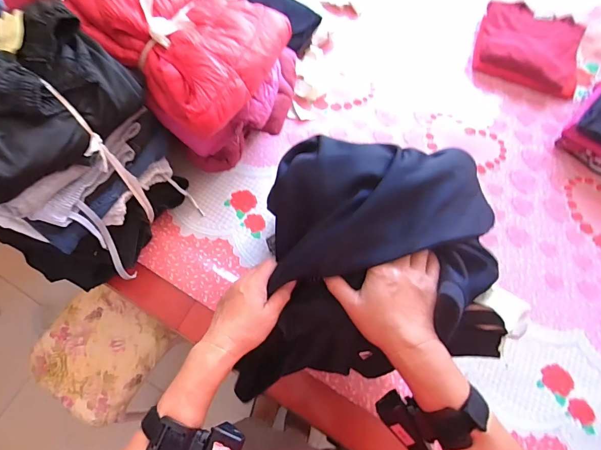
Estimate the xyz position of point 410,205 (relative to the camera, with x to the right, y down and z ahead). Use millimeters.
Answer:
(127, -25, 431)

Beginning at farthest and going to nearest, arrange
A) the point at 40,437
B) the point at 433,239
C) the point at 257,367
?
the point at 40,437 > the point at 257,367 > the point at 433,239

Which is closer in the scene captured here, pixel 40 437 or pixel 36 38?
pixel 36 38

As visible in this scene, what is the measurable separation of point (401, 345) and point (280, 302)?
0.141m

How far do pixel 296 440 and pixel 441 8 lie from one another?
1.114 meters

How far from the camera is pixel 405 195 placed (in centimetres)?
42.9

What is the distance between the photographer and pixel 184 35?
49.8 cm

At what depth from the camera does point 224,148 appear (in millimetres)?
662

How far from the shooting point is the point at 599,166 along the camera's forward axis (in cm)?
84.5

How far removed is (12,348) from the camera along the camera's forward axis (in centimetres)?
122.2

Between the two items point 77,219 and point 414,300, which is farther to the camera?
point 77,219

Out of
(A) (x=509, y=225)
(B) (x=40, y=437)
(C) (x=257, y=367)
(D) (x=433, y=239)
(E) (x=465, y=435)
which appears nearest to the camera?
(E) (x=465, y=435)

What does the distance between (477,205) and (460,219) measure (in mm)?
57

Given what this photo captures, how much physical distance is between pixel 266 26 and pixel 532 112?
709 mm

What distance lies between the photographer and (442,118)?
88.1 cm

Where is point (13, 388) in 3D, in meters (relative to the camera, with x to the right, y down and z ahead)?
(-1.048, 0.595, 1.192)

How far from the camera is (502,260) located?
0.794 meters

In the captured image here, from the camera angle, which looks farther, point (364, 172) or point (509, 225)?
point (509, 225)

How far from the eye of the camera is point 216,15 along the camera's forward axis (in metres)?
0.536

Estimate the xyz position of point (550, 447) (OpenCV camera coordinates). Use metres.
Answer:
(0.423, 0.379, 0.681)

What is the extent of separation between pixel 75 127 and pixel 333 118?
0.591m

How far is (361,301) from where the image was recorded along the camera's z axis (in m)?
0.407

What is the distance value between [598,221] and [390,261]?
2.214 feet
